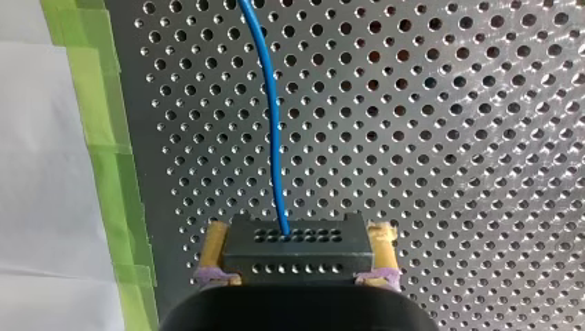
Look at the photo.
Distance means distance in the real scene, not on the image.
straight-line distance the spot at pixel <58, 315> to the spot at pixel <542, 57> ... 48.6cm.
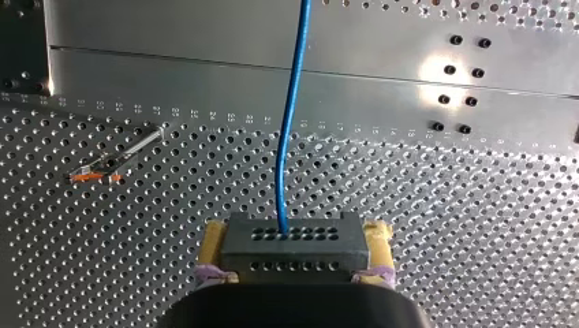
straight-line distance the spot at pixel <258, 25> to the spot at pixel <518, 160> ... 30.9cm.
